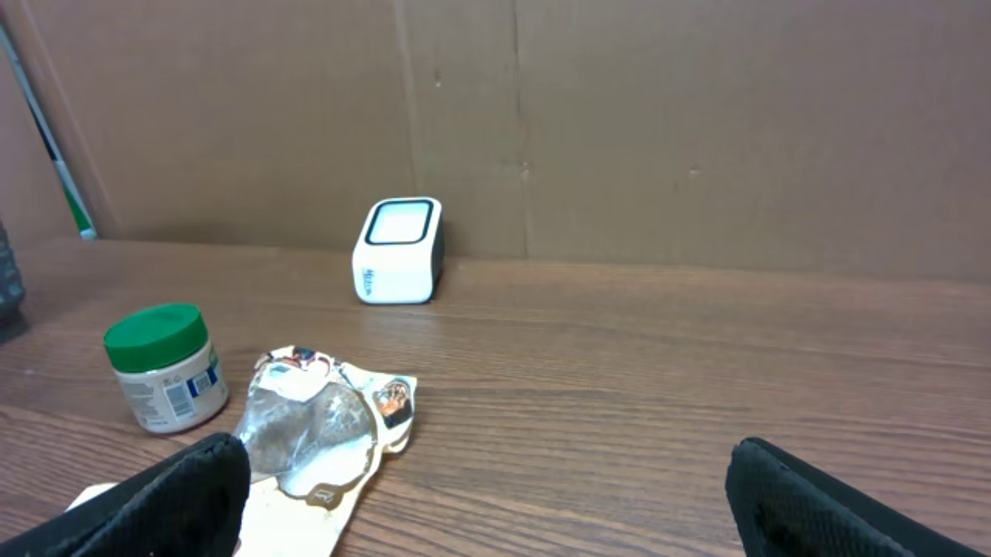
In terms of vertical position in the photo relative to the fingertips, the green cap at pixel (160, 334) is further up.
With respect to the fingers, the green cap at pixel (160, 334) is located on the left.
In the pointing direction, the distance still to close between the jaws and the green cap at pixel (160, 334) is 246 millimetres.
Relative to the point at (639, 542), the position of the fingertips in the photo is higher.
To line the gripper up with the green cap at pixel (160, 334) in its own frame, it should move 248 millimetres left and 122 millimetres down.
